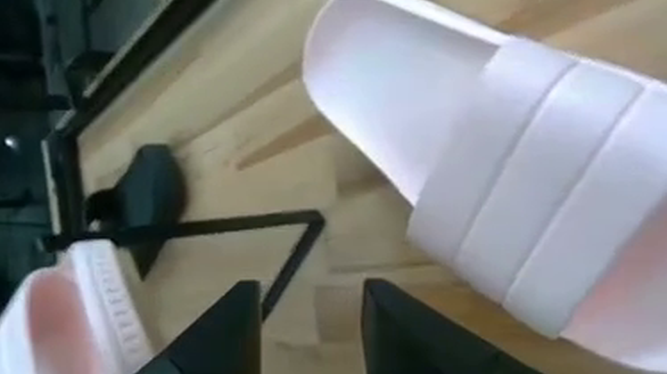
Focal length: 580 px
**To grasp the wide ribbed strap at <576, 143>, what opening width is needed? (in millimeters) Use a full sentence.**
The wide ribbed strap at <576, 143> is approximately 68 mm in width.

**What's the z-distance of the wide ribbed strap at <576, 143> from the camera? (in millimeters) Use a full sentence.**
Relative to the camera, the wide ribbed strap at <576, 143> sits at a depth of 188 mm.

